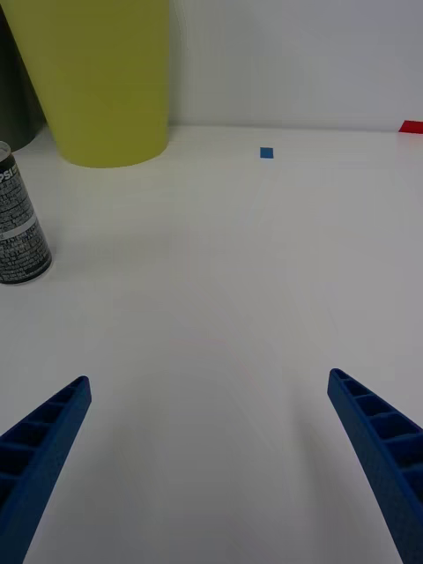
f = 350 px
> If I'm looking through this camera, how far away is the can at (18, 225)?
Approximately 10.3 in.
> Is pixel (154, 320) nearer to the camera than pixel (212, 152), or the other way round?
pixel (154, 320)
> Figure out whether pixel (27, 251) or pixel (300, 206) is nearer the camera.
I'd say pixel (27, 251).
> what is distance of pixel (225, 433) to the camera
I'd say 8.0 in.
